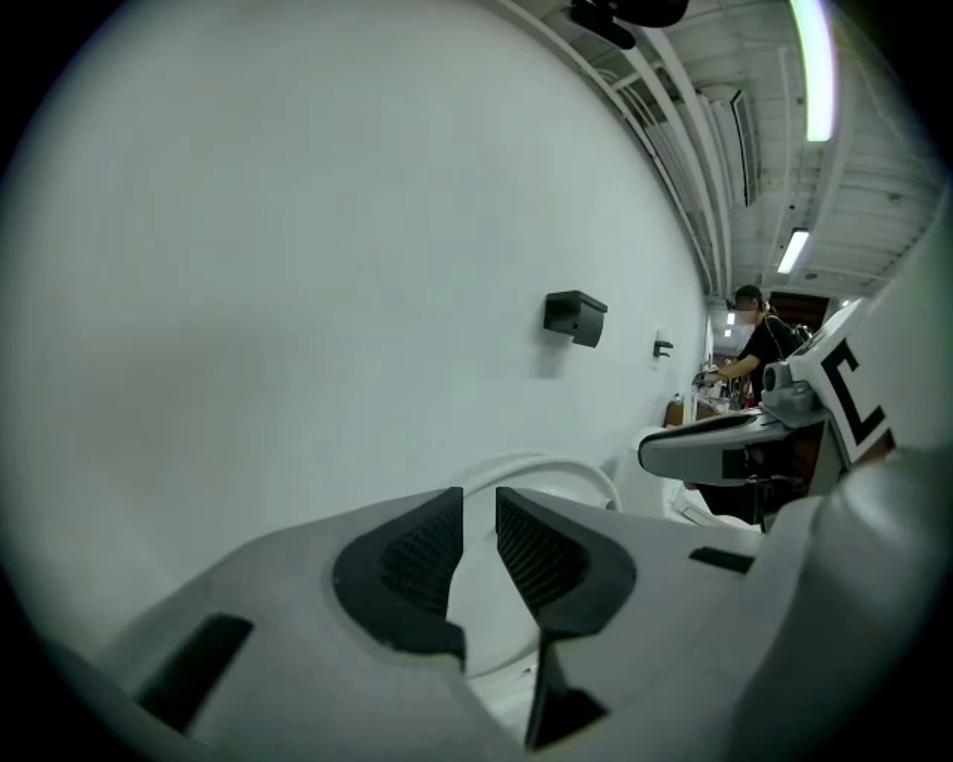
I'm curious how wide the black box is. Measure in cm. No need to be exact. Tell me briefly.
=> About 11 cm, judging by the image.
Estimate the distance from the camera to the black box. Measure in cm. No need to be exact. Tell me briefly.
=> About 54 cm from the camera.
